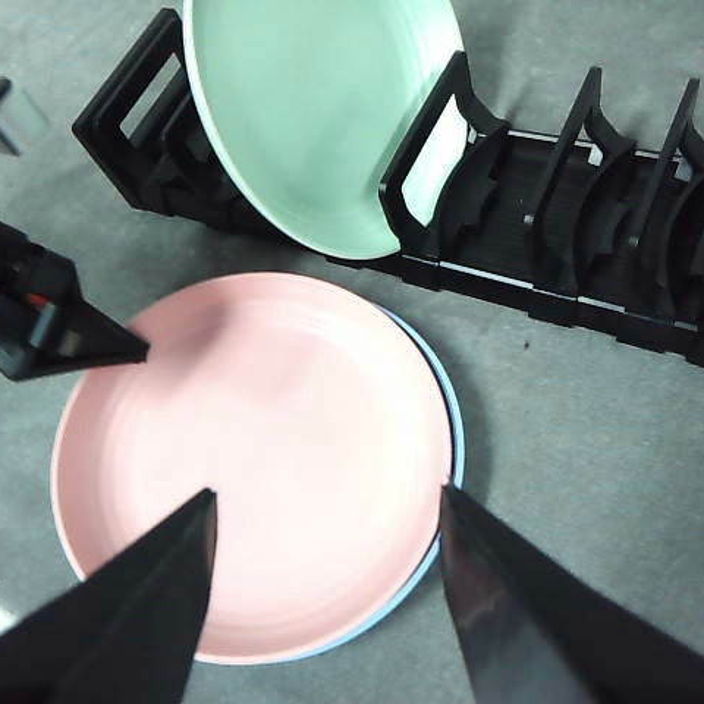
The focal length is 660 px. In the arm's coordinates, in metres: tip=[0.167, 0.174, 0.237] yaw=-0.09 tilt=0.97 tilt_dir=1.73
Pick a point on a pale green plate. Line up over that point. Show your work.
Pale green plate: at (313, 119)
Going straight down, the gripper lands at: (483, 661)
Offset right in the image ≈ -0.050 m
Offset up in the image ≈ 0.265 m
Image right, in the arm's axes = (cos(yaw), sin(yaw)) = (cos(-0.09), sin(-0.09)) = (0.996, -0.090)
Image up, in the arm's axes = (-sin(yaw), cos(yaw)) = (0.090, 0.996)
Move = offset right × image right + offset up × image up = -0.050 × (0.996, -0.090) + 0.265 × (0.090, 0.996) = (-0.026, 0.268) m
Goal = tip + move = (0.167, 0.174) + (-0.026, 0.268) = (0.141, 0.442) m
Distance to move = √((-0.026)² + 0.268²) = 0.269 m
Lined up to begin with (within 0.02 m)? 0.269 ≥ 0.02, so no
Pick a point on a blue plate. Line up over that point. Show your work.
Blue plate: at (455, 423)
Going straight down, the gripper lands at: (483, 661)
Offset right in the image ≈ 0.003 m
Offset up in the image ≈ 0.103 m
Image right, in the arm's axes = (cos(yaw), sin(yaw)) = (cos(-0.09), sin(-0.09)) = (0.996, -0.090)
Image up, in the arm's axes = (-sin(yaw), cos(yaw)) = (0.090, 0.996)
Move = offset right × image right + offset up × image up = 0.003 × (0.996, -0.090) + 0.103 × (0.090, 0.996) = (0.012, 0.102) m
Goal = tip + move = (0.167, 0.174) + (0.012, 0.102) = (0.179, 0.276) m
Distance to move = √(0.012² + 0.102²) = 0.103 m
Lined up to begin with (within 0.02 m)? 0.103 ≥ 0.02, so no
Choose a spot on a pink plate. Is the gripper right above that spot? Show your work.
Pink plate: at (261, 456)
Going straight down, the gripper lands at: (483, 661)
Offset right in the image ≈ -0.107 m
Offset up in the image ≈ 0.104 m
Image right, in the arm's axes = (cos(yaw), sin(yaw)) = (cos(-0.09), sin(-0.09)) = (0.996, -0.090)
Image up, in the arm's axes = (-sin(yaw), cos(yaw)) = (0.090, 0.996)
Move = offset right × image right + offset up × image up = -0.107 × (0.996, -0.090) + 0.104 × (0.090, 0.996) = (-0.097, 0.113) m
Goal = tip + move = (0.167, 0.174) + (-0.097, 0.113) = (0.070, 0.287) m
Distance to move = √((-0.097)² + 0.113²) = 0.149 m
Lined up (within 0.02 m)? 0.149 ≥ 0.02, so no
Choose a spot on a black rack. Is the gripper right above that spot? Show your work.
Black rack: at (577, 206)
Going straight down, the gripper lands at: (483, 661)
Offset right in the image ≈ 0.080 m
Offset up in the image ≈ 0.223 m
Image right, in the arm's axes = (cos(yaw), sin(yaw)) = (cos(-0.09), sin(-0.09)) = (0.996, -0.090)
Image up, in the arm's axes = (-sin(yaw), cos(yaw)) = (0.090, 0.996)
Move = offset right × image right + offset up × image up = 0.080 × (0.996, -0.090) + 0.223 × (0.090, 0.996) = (0.100, 0.215) m
Goal = tip + move = (0.167, 0.174) + (0.100, 0.215) = (0.267, 0.389) m
Distance to move = √(0.100² + 0.215²) = 0.237 m
Lined up (within 0.02 m)? 0.237 ≥ 0.02, so no
